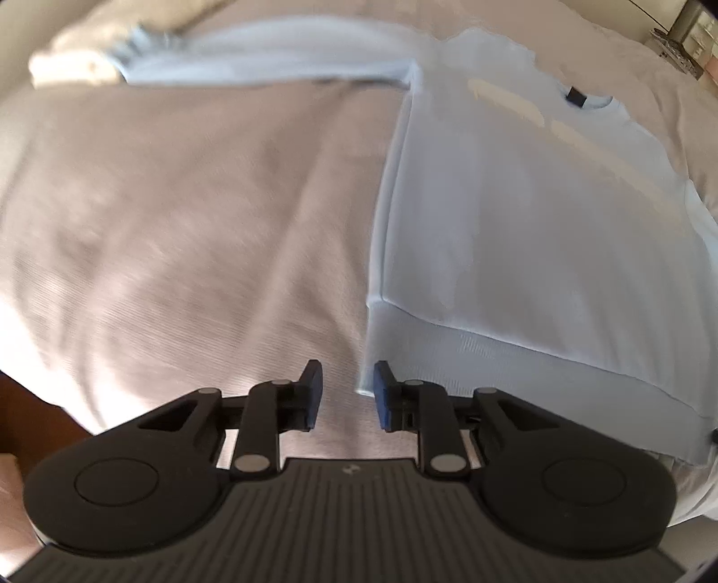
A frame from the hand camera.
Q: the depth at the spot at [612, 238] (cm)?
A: Around 25.7 cm
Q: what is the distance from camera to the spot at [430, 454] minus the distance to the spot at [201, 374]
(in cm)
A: Around -11.8 cm
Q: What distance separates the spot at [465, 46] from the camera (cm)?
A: Around 37.0 cm
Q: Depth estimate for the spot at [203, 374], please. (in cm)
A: Around 18.2 cm
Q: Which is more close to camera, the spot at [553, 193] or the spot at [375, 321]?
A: The spot at [375, 321]
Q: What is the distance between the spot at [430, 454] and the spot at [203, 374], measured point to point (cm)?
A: Around 15.9 cm
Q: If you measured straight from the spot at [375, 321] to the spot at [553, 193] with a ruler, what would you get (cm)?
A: Around 21.9 cm
